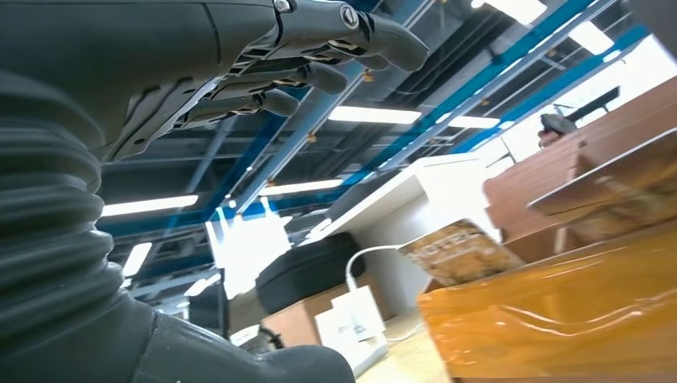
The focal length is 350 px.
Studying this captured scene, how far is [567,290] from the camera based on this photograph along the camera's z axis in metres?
0.167

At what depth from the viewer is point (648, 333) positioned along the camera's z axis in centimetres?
14.4

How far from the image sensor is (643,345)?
0.477 ft

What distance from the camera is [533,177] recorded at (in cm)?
30.1

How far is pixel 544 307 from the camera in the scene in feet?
0.576

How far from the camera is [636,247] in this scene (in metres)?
0.145
